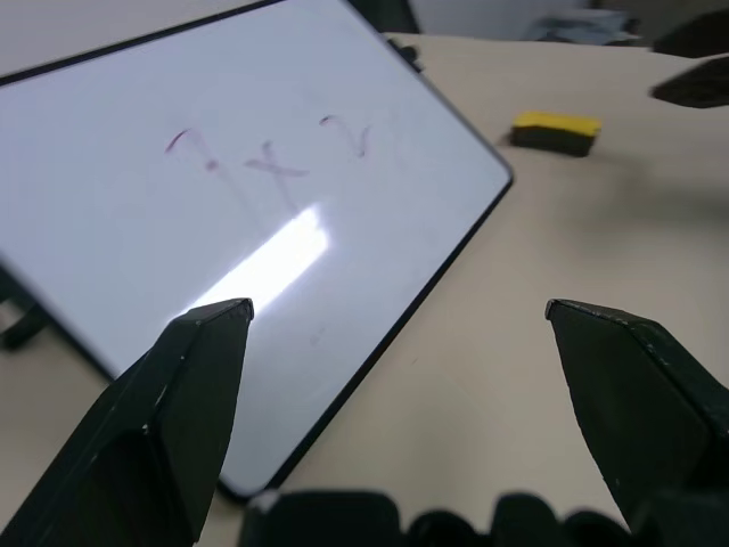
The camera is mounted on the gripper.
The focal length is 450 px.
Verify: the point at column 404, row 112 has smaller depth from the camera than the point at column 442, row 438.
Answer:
No.
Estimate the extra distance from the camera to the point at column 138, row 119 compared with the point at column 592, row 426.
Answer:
12.0 cm, approximately.
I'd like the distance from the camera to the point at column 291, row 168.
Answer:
It's about 23.3 cm away.
